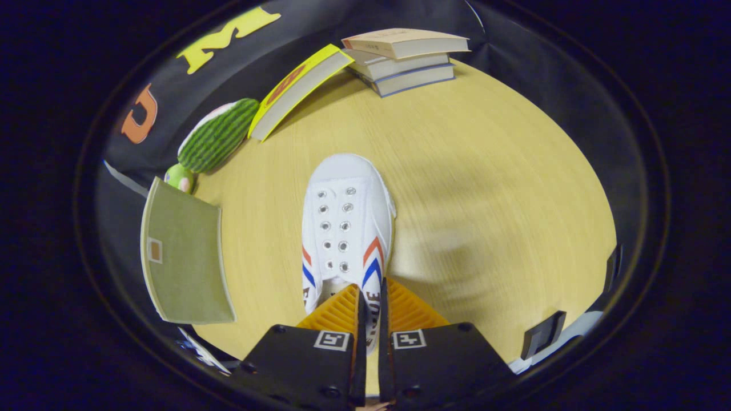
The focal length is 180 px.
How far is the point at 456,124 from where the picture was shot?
0.702 feet

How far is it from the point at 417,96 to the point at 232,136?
16.54 inches

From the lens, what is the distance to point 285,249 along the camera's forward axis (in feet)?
0.676

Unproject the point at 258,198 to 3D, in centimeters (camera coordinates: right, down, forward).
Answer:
(-18.5, -1.6, 26.2)

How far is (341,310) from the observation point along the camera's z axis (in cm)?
10.0

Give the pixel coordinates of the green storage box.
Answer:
[185,254]

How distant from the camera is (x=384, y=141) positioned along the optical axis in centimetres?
23.4

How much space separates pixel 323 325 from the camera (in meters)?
0.081

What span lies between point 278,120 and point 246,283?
347mm

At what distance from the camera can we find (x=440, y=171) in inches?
7.62

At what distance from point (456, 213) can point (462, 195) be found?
0.081ft

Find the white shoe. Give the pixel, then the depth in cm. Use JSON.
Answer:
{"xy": [347, 228], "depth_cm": 15.1}

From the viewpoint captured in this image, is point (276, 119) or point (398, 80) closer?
point (398, 80)

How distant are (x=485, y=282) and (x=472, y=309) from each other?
31 mm

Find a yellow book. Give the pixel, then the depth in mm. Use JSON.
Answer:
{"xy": [297, 88], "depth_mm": 241}

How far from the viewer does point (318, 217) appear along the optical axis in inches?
6.32

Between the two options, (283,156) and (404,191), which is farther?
(283,156)

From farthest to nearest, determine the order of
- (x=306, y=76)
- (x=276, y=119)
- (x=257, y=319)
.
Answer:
(x=276, y=119) → (x=306, y=76) → (x=257, y=319)

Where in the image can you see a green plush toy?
[217,134]

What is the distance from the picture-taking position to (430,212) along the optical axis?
17.7 cm

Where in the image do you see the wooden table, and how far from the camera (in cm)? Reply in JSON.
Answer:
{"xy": [485, 188], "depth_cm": 17.0}

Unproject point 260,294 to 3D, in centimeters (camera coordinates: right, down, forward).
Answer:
(-15.2, 13.9, 19.1)
